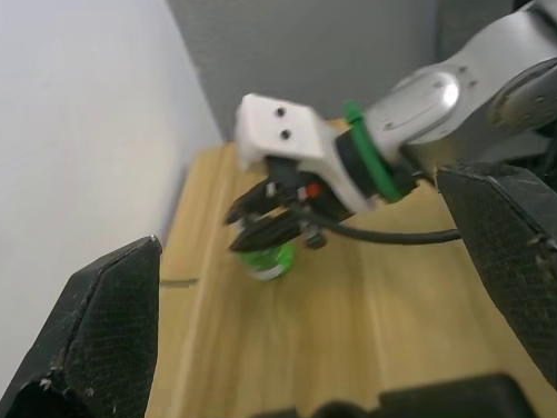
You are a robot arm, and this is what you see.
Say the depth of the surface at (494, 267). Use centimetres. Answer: 8.5
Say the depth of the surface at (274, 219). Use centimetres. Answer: 32.9
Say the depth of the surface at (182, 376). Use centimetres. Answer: 33.6
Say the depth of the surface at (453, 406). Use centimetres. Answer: 5.5
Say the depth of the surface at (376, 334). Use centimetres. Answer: 34.8
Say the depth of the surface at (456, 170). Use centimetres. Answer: 10.2
